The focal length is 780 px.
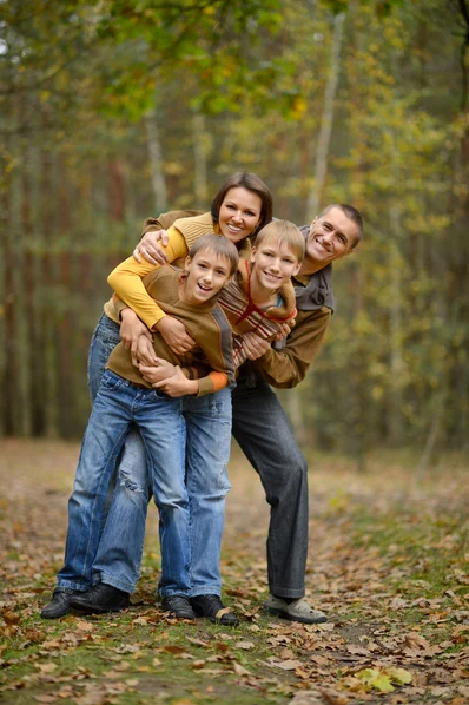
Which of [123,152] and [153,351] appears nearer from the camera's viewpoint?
[153,351]

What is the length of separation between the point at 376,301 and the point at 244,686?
15.4 metres

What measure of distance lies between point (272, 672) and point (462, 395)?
12.8 meters

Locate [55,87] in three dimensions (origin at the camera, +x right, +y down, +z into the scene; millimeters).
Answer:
(-2914, -4318, 12662)

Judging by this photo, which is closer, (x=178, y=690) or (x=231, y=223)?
(x=178, y=690)

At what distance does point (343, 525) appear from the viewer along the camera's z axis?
8767 millimetres

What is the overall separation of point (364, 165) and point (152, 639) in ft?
43.1

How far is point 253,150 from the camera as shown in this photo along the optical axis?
18.0 m

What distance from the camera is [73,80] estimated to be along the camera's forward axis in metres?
12.6

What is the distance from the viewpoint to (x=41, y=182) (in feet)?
70.9

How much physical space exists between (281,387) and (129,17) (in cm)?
421

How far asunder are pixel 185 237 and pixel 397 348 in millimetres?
12517

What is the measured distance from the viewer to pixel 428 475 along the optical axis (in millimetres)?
13542

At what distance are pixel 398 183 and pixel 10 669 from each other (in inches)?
498

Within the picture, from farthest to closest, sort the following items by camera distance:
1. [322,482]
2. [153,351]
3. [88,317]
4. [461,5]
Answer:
1. [88,317]
2. [322,482]
3. [461,5]
4. [153,351]

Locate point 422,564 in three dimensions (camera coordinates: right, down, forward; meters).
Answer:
(1.47, 1.65, 6.05)

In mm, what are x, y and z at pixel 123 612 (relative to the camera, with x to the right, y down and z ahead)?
(-622, 1451, 4332)

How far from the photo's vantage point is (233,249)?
4031mm

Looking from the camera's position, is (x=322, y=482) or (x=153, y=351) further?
(x=322, y=482)

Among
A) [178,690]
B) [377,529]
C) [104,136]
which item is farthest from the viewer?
[104,136]

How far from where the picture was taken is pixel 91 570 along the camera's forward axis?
438cm

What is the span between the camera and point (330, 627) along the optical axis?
4.54 m

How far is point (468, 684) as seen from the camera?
350cm
